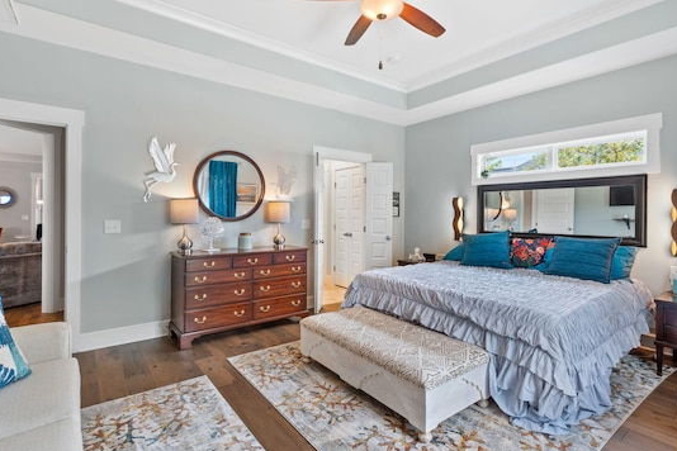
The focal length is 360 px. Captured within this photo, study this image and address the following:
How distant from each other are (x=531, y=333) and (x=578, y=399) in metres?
0.53

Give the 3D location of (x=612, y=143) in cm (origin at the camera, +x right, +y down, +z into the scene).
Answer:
(287, -85, 357)

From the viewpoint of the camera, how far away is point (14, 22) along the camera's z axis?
3001mm

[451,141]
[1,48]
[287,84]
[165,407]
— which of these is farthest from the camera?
[451,141]

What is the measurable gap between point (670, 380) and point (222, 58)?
4.79m

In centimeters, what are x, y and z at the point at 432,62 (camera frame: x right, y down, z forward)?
(114, -195, 419)

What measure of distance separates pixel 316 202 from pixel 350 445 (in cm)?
317

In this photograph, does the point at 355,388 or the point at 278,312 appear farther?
the point at 278,312

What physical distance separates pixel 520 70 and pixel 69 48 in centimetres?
442

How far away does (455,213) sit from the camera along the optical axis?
16.3ft

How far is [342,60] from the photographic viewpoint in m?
4.17

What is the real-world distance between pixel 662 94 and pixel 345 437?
4.06 m

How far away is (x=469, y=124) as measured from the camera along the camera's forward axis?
487 centimetres

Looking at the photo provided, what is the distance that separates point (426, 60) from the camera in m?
4.12

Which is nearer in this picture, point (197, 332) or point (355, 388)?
point (355, 388)

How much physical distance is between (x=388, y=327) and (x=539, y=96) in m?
3.34

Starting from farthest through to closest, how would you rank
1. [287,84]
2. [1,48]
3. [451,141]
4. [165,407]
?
[451,141]
[287,84]
[1,48]
[165,407]

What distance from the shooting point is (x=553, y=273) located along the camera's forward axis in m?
3.40

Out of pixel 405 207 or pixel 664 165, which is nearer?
pixel 664 165

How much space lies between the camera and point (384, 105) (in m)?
4.85

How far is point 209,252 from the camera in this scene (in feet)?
12.4

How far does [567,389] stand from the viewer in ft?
6.80

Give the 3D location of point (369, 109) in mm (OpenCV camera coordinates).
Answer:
(450, -1647, 5023)
